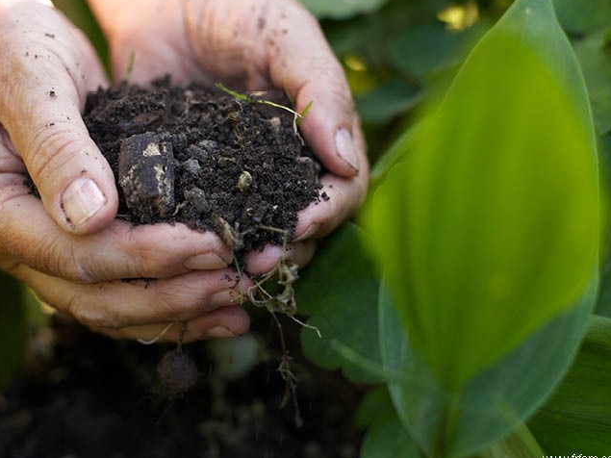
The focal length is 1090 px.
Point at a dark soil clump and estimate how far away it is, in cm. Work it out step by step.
Position in the image: (205, 160)
Edge pixels: (84, 115), (315, 200)
Apparent size = √((315 - 84)² + (200 - 115)²) = 246 px
Physical size ≈ 10.8 cm
Distance from the camera = focal length × physical size / apparent size = 1090 × 10.8 / 246 = 47.9 cm
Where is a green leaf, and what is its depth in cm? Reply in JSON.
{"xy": [495, 200], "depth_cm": 35.3}
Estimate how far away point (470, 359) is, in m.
0.373
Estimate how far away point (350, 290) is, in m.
0.508
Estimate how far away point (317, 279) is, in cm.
51.3
